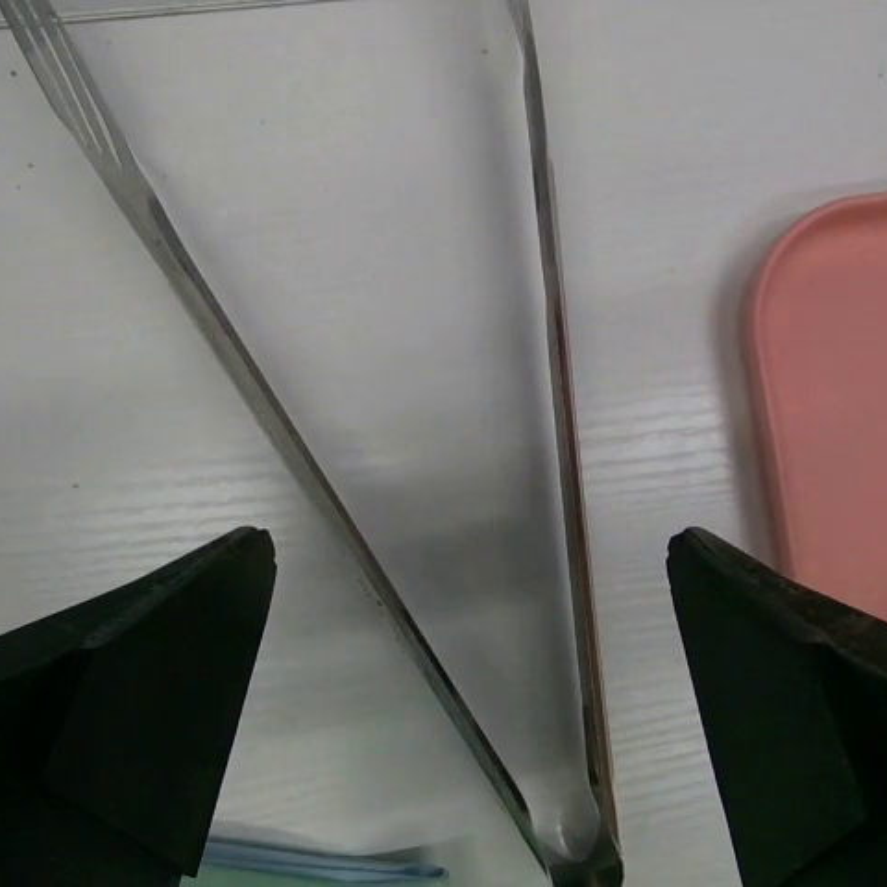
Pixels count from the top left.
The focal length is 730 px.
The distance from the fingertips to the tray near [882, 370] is 13.2 centimeters.
